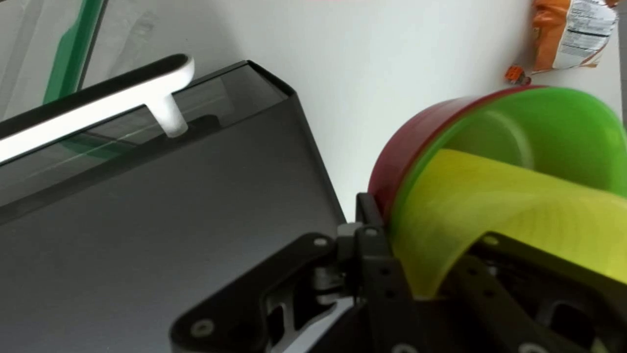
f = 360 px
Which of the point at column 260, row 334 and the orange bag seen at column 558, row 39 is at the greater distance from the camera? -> The orange bag seen at column 558, row 39
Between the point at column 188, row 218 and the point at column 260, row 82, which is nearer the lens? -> The point at column 188, row 218
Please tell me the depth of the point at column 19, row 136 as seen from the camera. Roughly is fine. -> 161 mm
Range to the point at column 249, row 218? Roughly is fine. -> 206 mm
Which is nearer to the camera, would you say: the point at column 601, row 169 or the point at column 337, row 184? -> The point at column 601, row 169
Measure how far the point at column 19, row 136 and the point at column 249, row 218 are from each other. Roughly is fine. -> 113 mm
